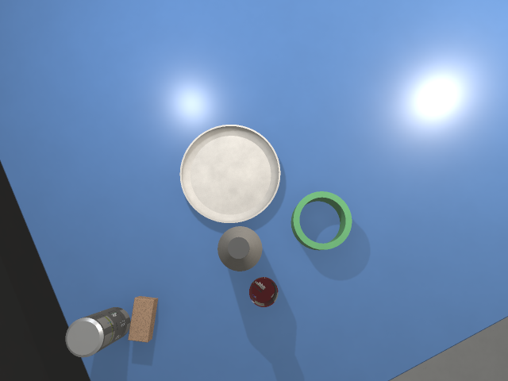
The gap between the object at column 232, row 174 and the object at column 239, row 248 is 1.3 cm.
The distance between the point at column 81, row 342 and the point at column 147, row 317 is 12.2 cm.
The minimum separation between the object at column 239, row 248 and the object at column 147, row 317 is 13.1 cm.
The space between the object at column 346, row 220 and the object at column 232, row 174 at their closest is 4.1 cm.
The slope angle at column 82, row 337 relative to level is 0 deg.
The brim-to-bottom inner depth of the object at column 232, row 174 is 1.6 cm.
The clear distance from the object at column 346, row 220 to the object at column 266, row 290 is 7.9 cm.
